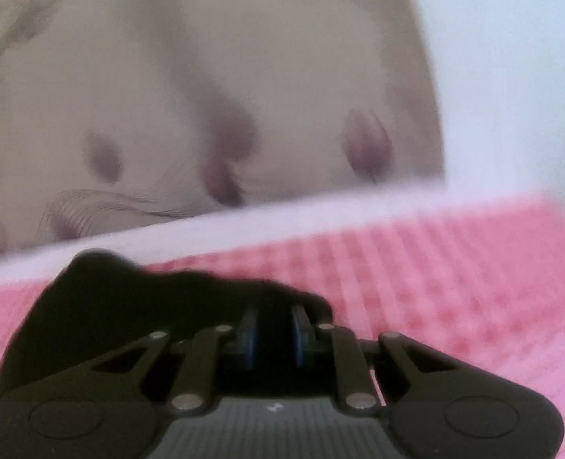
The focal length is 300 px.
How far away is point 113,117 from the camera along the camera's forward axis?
284 mm

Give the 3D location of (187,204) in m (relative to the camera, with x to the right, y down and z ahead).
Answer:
(-0.116, -0.031, 0.352)

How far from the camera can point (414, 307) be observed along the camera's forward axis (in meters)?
0.197

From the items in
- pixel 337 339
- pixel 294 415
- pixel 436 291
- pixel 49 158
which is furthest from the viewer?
pixel 49 158

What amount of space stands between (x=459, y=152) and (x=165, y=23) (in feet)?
1.191

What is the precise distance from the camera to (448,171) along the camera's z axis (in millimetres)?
327

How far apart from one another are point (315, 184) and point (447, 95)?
18.9 cm

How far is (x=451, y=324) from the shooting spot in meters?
0.177

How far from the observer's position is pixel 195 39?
23.6 centimetres

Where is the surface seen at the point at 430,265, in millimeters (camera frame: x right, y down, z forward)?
(125, 29, 227)

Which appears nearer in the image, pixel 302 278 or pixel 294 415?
pixel 294 415

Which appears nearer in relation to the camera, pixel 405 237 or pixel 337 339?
pixel 337 339

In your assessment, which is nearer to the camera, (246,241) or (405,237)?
(405,237)

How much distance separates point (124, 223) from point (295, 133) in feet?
0.845

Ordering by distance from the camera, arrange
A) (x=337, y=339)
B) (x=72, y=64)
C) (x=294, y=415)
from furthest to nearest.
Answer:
(x=72, y=64), (x=337, y=339), (x=294, y=415)

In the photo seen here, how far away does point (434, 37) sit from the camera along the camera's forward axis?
9.34 inches

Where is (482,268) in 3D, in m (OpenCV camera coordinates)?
(0.170, 0.031, 0.209)

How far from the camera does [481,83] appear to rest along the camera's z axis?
262 mm

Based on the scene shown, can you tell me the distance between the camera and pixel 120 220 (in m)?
0.363

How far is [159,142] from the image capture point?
305 millimetres

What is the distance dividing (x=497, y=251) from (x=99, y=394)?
29.5 cm

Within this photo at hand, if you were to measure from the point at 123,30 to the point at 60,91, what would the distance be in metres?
0.112

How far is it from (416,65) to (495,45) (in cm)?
12.7
